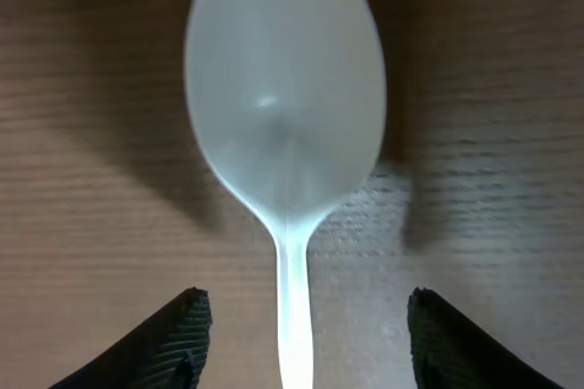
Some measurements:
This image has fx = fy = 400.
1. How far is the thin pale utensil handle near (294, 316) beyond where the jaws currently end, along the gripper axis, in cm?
~2.2 centimetres
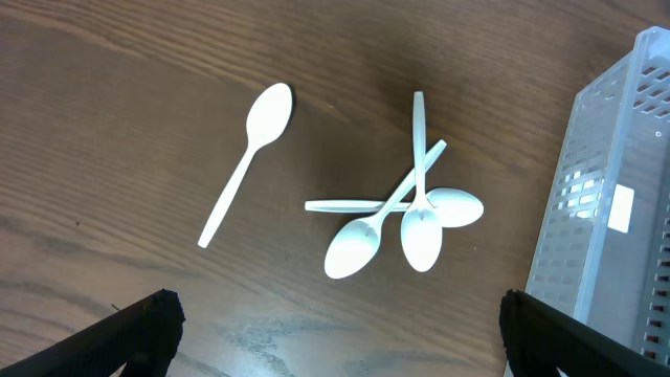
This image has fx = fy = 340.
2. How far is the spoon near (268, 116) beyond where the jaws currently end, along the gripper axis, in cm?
~24.9 centimetres
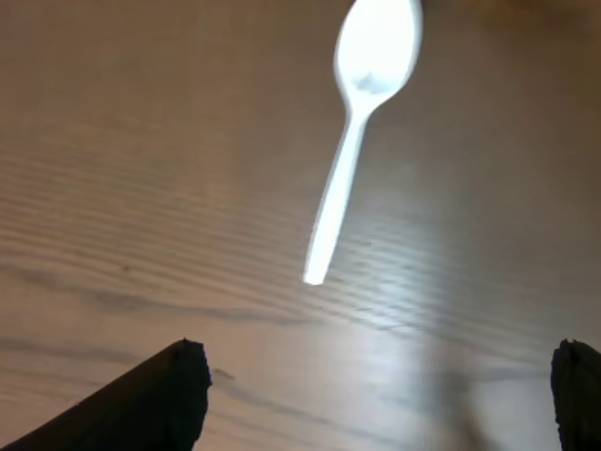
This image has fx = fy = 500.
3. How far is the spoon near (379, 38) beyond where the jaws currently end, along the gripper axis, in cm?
~17.5 centimetres
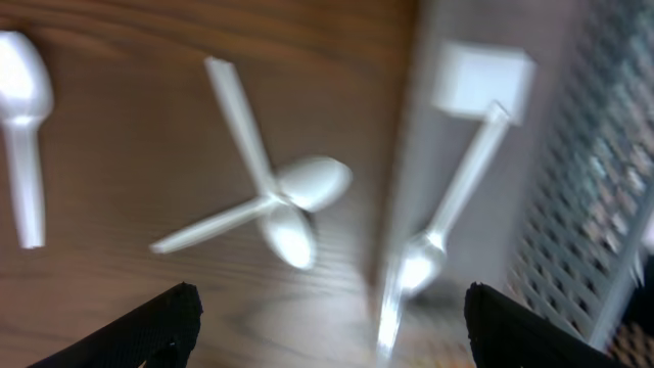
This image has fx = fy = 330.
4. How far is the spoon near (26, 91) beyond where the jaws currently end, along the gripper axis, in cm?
~16.6 centimetres
